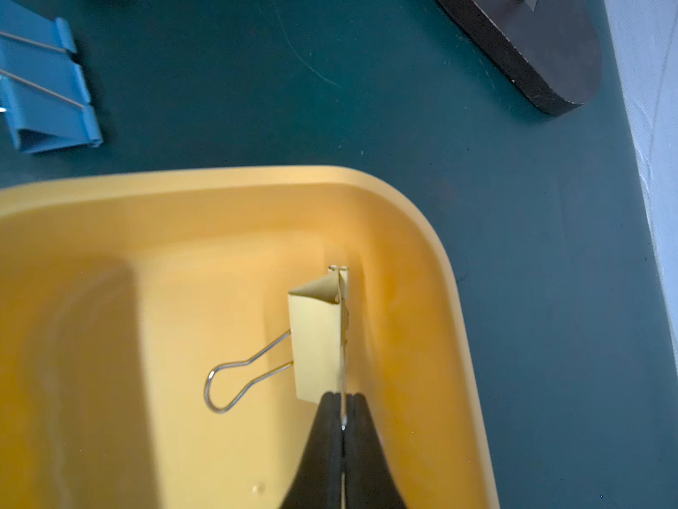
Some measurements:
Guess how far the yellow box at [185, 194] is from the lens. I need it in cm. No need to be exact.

Approx. 9 centimetres.

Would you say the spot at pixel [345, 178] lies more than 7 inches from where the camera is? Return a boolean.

False

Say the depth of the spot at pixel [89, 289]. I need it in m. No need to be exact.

Approx. 0.12 metres.

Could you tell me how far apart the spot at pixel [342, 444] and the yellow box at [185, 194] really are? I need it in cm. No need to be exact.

Approx. 8 centimetres.

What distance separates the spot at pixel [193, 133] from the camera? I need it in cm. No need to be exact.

Approx. 15 centimetres.

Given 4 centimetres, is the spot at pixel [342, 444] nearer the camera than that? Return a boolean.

False

